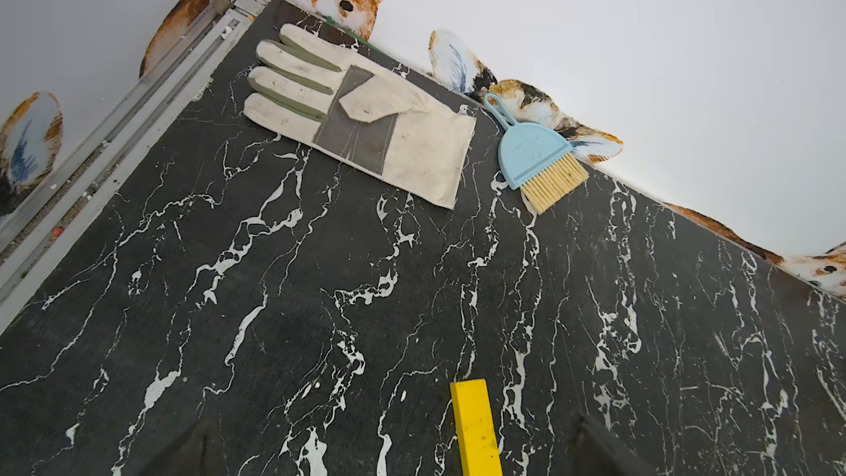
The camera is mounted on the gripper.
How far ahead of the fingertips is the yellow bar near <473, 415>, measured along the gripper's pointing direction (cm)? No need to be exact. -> The yellow bar near <473, 415>: 14 cm.
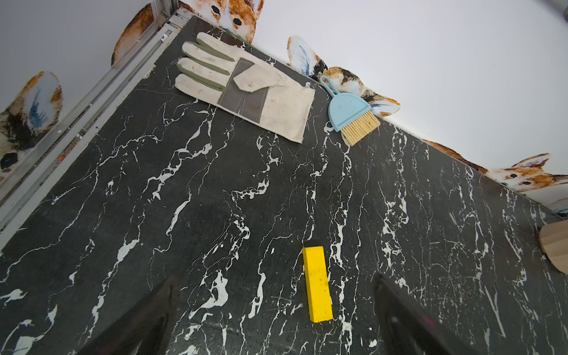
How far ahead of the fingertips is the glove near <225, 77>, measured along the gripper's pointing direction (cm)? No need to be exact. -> The glove near <225, 77>: 34 cm.
